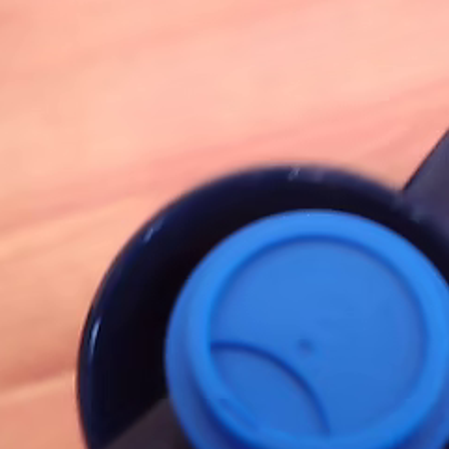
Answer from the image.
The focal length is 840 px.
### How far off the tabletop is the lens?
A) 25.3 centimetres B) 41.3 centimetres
A) 25.3 centimetres

